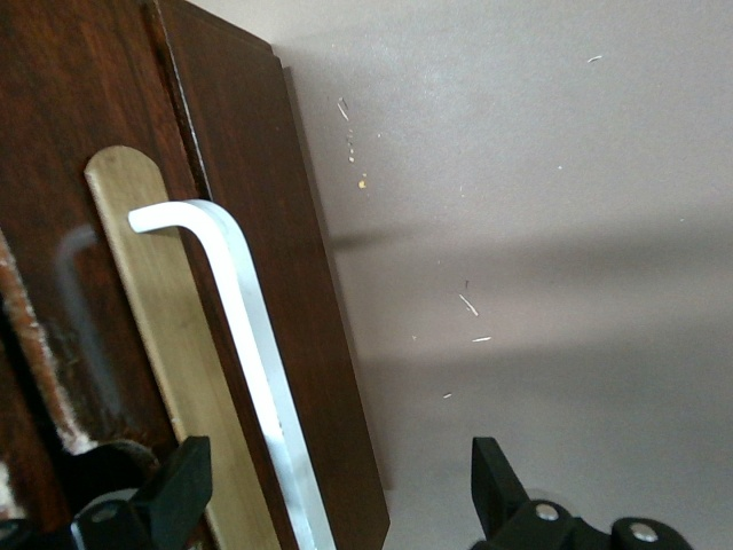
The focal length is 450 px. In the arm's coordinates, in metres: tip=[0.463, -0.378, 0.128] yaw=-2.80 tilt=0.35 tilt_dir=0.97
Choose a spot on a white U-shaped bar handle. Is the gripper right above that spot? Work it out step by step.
White U-shaped bar handle: at (212, 224)
Going straight down, the gripper lands at: (412, 317)
Offset right in the image ≈ -0.034 m
Offset up in the image ≈ 0.085 m
Image right, in the arm's axes = (cos(yaw), sin(yaw)) = (cos(-2.80), sin(-2.80)) = (-0.942, -0.335)
Image up, in the arm's axes = (-sin(yaw), cos(yaw)) = (0.335, -0.942)
Move = offset right × image right + offset up × image up = -0.034 × (-0.942, -0.335) + 0.085 × (0.335, -0.942) = (0.061, -0.069) m
New position = tip + move = (0.463, -0.378) + (0.061, -0.069) = (0.524, -0.447) m
Length of the move = √(0.061² + (-0.069)²) = 0.092 m
Lined up (within 0.02 m)? 0.092 ≥ 0.02, so no
